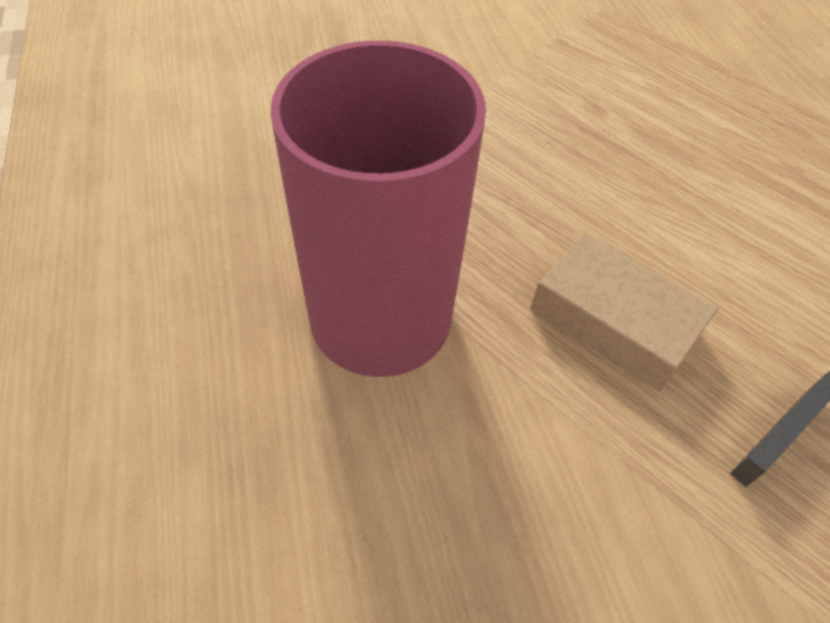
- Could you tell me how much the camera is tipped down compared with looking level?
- ~55 degrees
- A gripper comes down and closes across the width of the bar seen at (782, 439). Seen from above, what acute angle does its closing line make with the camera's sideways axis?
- ~46 degrees
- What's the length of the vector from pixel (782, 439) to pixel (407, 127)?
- ~23 centimeters
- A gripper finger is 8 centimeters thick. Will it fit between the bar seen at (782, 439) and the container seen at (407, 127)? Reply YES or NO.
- YES
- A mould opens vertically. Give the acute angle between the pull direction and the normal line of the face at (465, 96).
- ~89 degrees
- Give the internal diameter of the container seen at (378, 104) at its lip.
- ~8 centimeters
